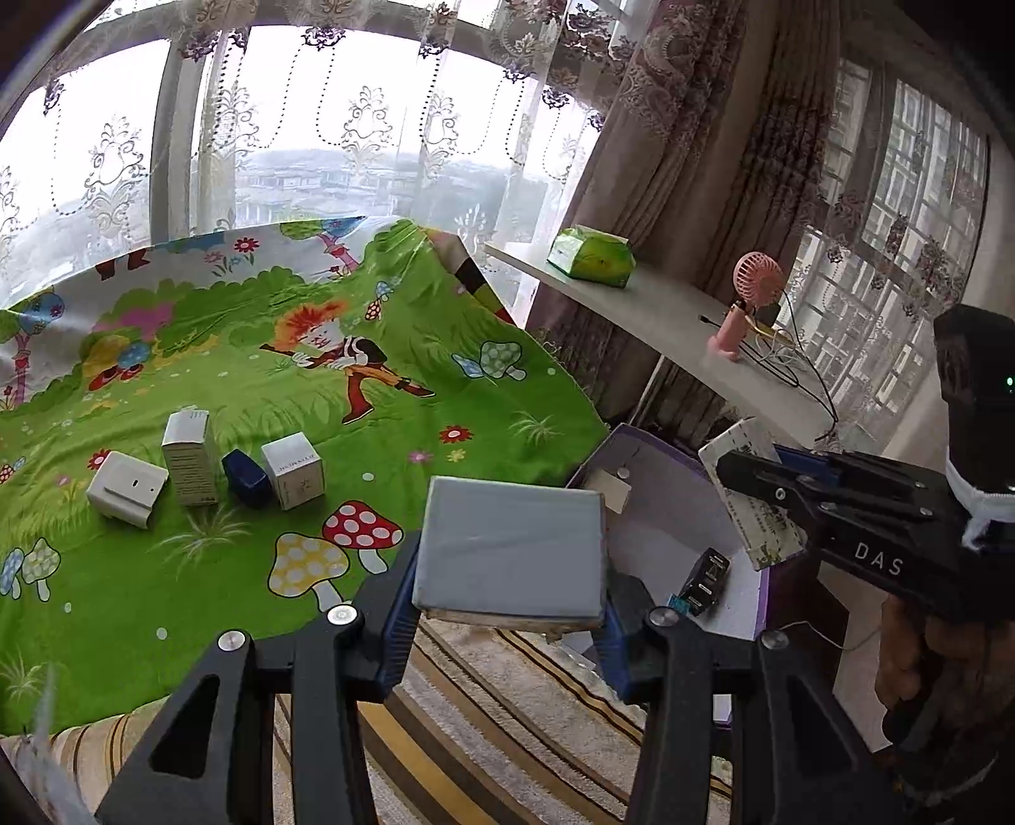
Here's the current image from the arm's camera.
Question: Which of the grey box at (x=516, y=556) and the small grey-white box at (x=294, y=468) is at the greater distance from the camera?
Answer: Looks like the small grey-white box.

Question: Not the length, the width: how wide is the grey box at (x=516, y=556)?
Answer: roughly 43 mm

